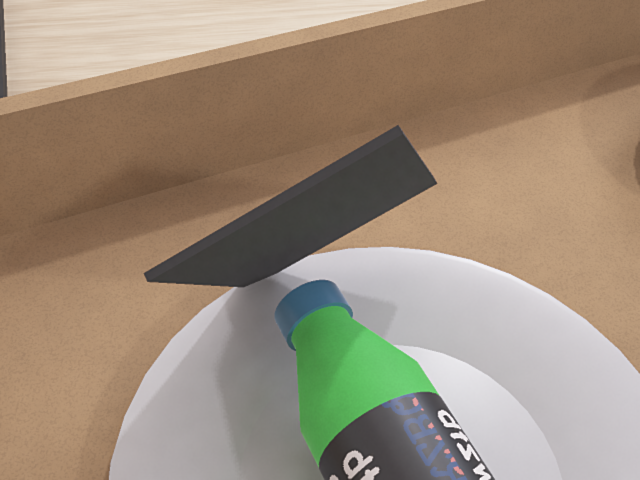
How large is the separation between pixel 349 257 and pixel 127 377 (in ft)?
0.379

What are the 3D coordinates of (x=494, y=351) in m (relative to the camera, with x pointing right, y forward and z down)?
(0.078, 0.327, 0.050)

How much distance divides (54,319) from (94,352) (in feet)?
0.093

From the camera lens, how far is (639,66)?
0.491m

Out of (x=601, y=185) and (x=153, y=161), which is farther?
(x=601, y=185)

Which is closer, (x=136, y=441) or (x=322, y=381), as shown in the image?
(x=322, y=381)

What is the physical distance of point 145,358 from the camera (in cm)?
32.7

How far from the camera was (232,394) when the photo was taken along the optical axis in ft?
1.006

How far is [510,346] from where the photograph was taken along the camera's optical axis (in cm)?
32.6

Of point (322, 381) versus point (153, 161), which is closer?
point (322, 381)

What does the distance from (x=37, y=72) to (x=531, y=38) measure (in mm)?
312

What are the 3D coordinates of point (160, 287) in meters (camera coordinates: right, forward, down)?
(-0.078, 0.354, 0.023)

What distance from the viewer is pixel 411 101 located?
435mm

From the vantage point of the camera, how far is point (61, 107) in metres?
0.335

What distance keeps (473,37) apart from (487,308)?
0.171 meters

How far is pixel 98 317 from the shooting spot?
0.341m

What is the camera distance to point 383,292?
1.121ft
